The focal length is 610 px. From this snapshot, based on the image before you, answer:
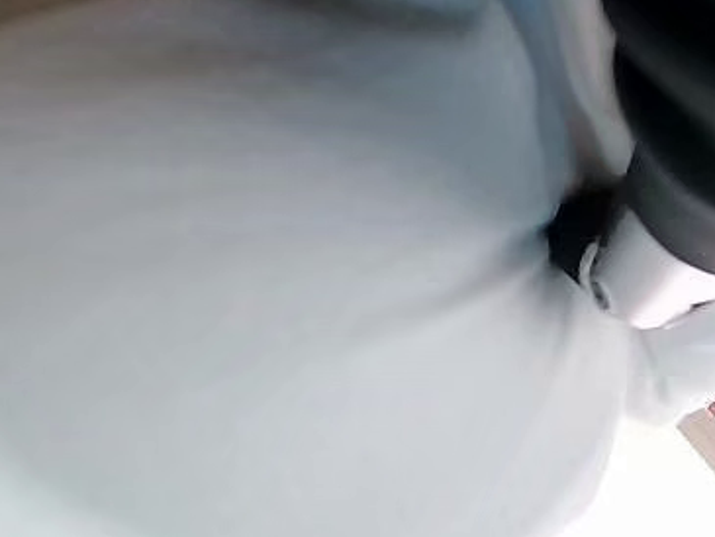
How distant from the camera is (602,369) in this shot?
0.17 metres

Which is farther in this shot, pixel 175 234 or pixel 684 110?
pixel 175 234

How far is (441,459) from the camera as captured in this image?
0.537 feet

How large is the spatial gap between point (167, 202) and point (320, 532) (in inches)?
3.03

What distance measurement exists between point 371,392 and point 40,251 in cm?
6.9

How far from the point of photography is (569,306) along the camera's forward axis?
157 mm

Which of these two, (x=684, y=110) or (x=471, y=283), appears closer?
(x=684, y=110)

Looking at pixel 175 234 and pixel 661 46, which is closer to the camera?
pixel 661 46

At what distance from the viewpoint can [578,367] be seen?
164 millimetres

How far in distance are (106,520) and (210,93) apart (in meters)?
0.08

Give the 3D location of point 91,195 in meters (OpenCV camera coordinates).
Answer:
(-0.049, -0.014, 0.125)

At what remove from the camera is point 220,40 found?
132 mm

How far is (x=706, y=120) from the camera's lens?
7.4 cm

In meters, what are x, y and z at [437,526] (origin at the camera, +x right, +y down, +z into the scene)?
(0.021, 0.068, 0.158)

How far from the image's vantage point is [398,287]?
13.6 centimetres

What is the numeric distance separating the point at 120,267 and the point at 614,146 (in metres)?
0.11

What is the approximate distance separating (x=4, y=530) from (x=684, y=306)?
0.14 m

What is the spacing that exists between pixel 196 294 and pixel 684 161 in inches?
3.63

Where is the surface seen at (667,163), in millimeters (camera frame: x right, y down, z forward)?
(45, -16, 85)

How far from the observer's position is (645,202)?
0.10m

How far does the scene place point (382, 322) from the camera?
0.14m
